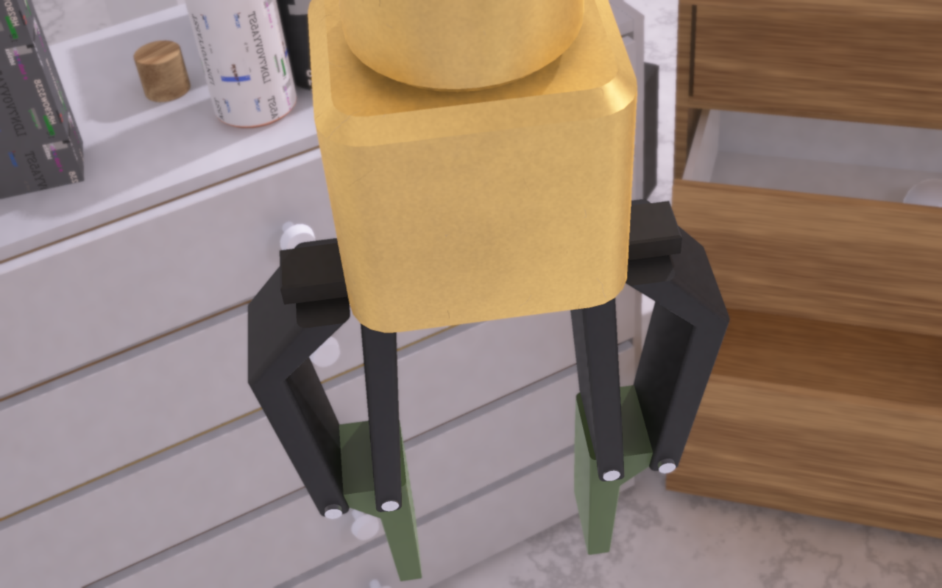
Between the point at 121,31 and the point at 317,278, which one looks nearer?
the point at 317,278

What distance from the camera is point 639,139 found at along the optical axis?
1.11 m

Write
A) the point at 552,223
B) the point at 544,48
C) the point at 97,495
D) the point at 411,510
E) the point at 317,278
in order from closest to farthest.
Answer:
the point at 544,48 → the point at 552,223 → the point at 317,278 → the point at 411,510 → the point at 97,495

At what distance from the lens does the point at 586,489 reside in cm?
33.8

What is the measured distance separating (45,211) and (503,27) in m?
0.76

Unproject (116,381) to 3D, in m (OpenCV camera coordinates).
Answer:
(-0.283, 0.070, 0.968)

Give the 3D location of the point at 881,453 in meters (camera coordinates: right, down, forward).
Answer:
(0.379, 0.147, 1.118)

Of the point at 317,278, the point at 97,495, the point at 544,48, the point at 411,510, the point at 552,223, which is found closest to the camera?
the point at 544,48

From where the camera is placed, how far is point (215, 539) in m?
1.13

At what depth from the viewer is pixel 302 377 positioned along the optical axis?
298 mm

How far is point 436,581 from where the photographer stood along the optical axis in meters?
1.34

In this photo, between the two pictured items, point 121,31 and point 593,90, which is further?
point 121,31

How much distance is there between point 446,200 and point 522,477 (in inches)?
43.36

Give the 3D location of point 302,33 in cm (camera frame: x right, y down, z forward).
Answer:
(-13.1, -20.3, 94.4)

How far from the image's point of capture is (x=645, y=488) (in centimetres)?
142.8

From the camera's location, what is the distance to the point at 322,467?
1.000ft

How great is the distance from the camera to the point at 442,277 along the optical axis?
241mm

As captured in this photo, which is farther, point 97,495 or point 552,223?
point 97,495

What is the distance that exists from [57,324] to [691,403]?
0.71 m

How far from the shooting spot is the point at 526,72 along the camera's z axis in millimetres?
214

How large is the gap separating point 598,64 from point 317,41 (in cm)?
5.5

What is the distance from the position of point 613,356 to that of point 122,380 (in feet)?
2.48

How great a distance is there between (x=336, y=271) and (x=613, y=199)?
0.227ft
